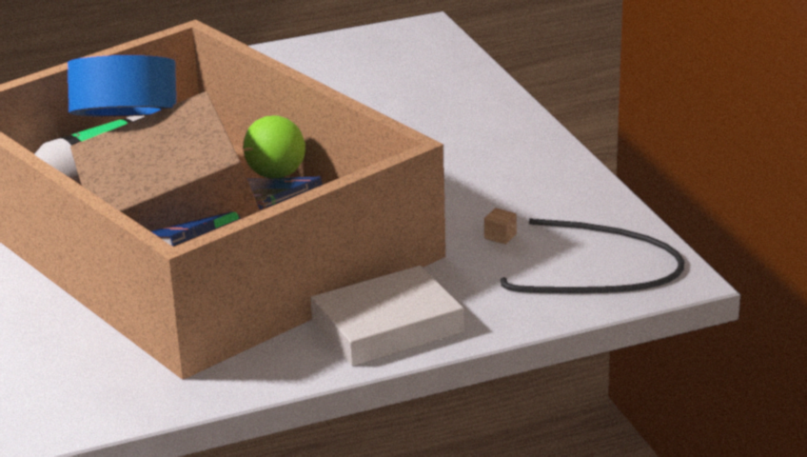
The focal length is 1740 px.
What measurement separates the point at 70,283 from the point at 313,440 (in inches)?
37.88

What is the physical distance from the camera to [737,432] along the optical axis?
220.3cm

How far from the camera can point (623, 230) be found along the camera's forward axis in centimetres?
166.6

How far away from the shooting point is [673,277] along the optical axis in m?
1.592

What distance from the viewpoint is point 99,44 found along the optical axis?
3758 millimetres

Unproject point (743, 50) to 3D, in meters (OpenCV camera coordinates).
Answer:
(0.391, -0.204, 1.992)

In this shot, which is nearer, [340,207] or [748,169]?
[340,207]

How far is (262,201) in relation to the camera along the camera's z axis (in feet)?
5.315

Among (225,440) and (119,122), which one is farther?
(119,122)

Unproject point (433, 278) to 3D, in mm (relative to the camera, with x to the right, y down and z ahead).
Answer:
(27, 45, 1563)

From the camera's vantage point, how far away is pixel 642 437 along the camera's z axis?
8.156 ft

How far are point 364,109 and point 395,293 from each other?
8.15 inches

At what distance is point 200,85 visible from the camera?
6.123 ft

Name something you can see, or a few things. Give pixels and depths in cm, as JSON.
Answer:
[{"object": "block", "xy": [500, 226], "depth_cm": 165.3}, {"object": "box", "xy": [387, 315], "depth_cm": 151.1}]

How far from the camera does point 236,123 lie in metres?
1.835

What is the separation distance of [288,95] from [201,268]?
337 mm

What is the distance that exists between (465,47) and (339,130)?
42.0 centimetres

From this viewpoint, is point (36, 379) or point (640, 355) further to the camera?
point (640, 355)
